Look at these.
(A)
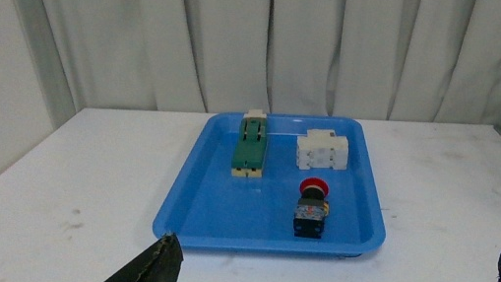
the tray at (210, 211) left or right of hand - left
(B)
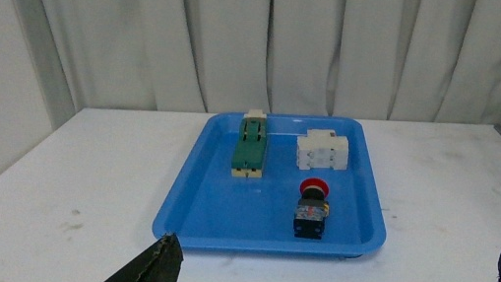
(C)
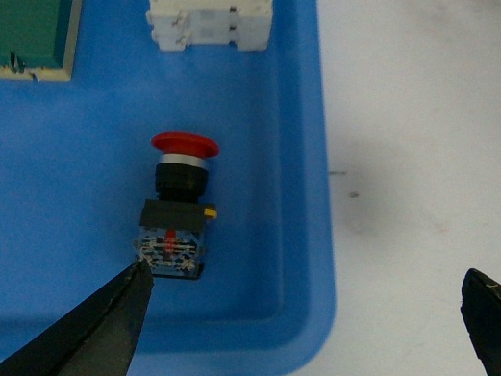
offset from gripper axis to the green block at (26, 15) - 5.8 in left, then 1.7 in up
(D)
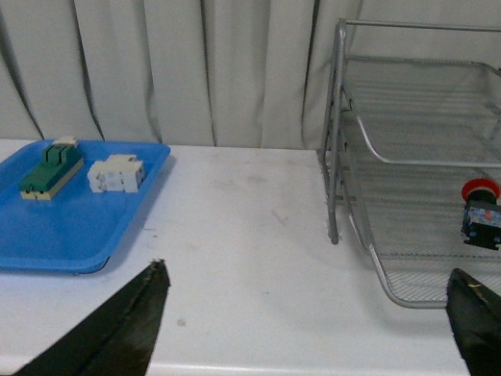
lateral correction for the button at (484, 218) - 8.1 in right
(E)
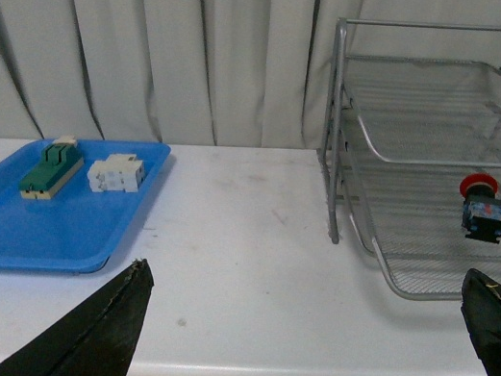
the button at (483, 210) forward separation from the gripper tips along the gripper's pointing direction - 9.3 in
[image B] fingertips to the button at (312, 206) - 14.7 in
